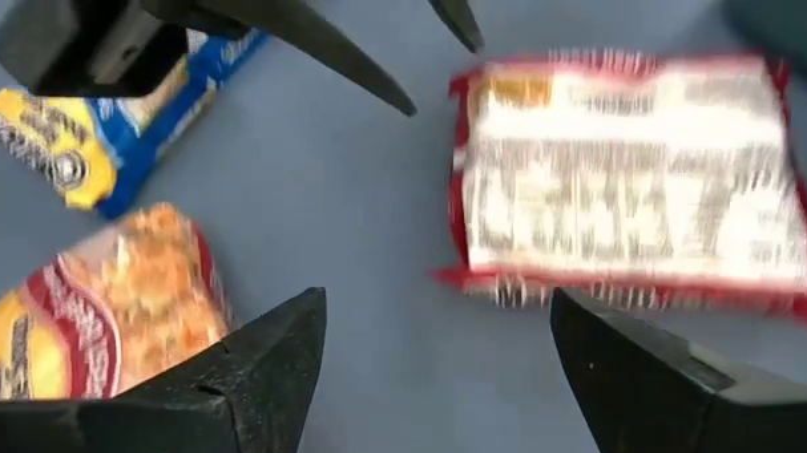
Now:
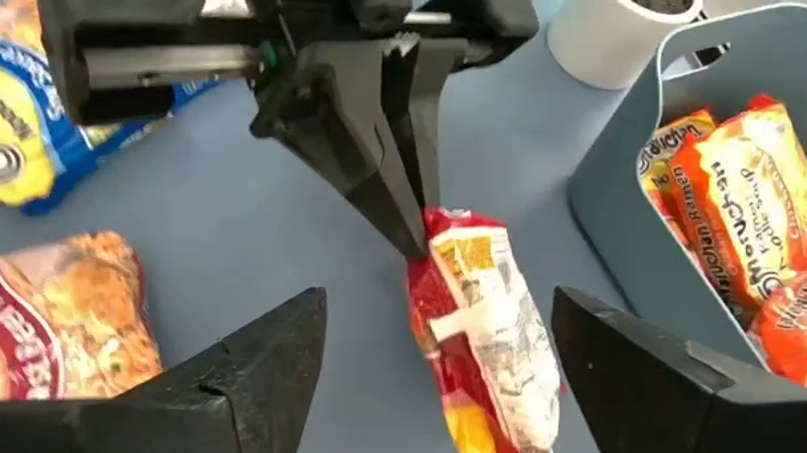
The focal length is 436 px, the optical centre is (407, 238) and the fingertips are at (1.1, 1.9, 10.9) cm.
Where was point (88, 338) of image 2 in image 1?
[145, 314]
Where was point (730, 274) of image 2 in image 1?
out of view
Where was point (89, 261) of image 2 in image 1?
[144, 237]
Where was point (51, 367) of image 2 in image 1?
[109, 348]
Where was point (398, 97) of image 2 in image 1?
out of view
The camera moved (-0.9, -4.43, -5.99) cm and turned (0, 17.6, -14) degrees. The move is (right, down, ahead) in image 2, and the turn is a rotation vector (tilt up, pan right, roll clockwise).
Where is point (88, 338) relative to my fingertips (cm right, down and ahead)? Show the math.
Same point in image 1: (145, 314)
Lens distortion: small
With the camera's turn undone = (145, 314) rotated by (0, -17.6, 14) degrees = (-102, 232)
Disparity in x = -102 - 88 = -190 px
Pixels from centre = -102 - 407 = -509 px
Depth = (focal length * move right - pixels from centre * move ahead) / disparity = (436 * (-0.9) - (-509) * (-5.99)) / (-190) = (-392.4 - 3048.91) / (-190) = -3441.31 / (-190) = 18.1 cm
Right of the camera: about -13.5 cm
Down from the camera: about 4.2 cm
From the fingertips = (right, down, depth) - fingertips = (-13.5, 4.2, 18.1) - (1.1, 1.9, 10.9) = (-14.6, 2.3, 7.2) cm
Between the fingers? no
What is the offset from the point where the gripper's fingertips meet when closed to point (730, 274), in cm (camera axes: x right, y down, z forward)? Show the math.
Same point in image 1: out of view, so can't triangulate
Depth by eye: about 26.2 cm
Right of the camera: about 19.7 cm
Down from the camera: about 2.2 cm
From the fingertips = (right, down, depth) - fingertips = (19.7, 2.2, 26.2) - (1.1, 1.9, 10.9) = (18.6, 0.3, 15.3) cm
Between the fingers? no
